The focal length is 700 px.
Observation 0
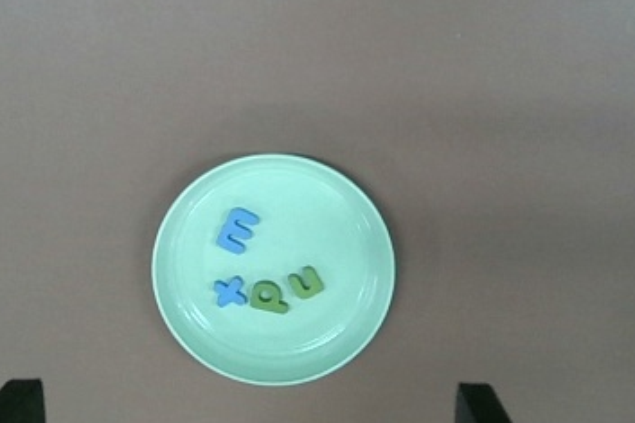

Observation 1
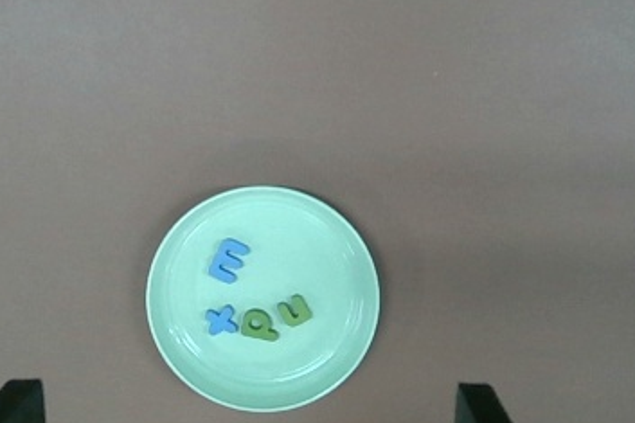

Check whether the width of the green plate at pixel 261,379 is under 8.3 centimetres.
Nope.

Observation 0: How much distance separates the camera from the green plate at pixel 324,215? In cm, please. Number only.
58.6

